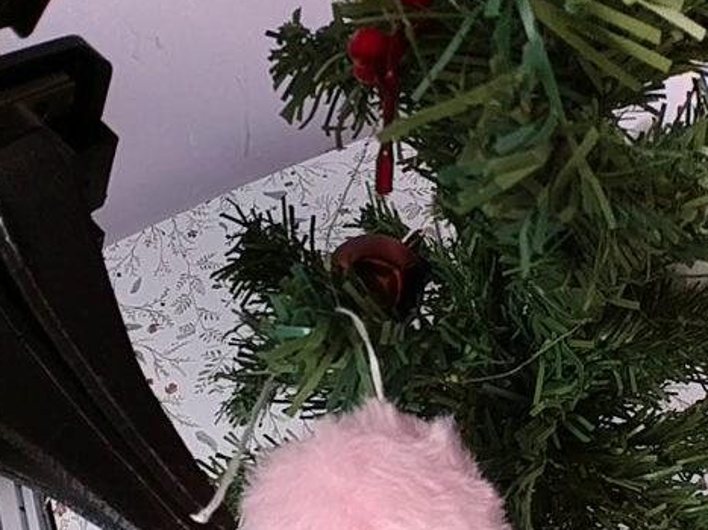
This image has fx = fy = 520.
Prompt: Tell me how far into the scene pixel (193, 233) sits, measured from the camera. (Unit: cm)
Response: 59.6

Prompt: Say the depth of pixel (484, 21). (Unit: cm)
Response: 7.3

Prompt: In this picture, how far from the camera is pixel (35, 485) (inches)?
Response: 3.3

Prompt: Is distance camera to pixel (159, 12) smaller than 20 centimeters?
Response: No.

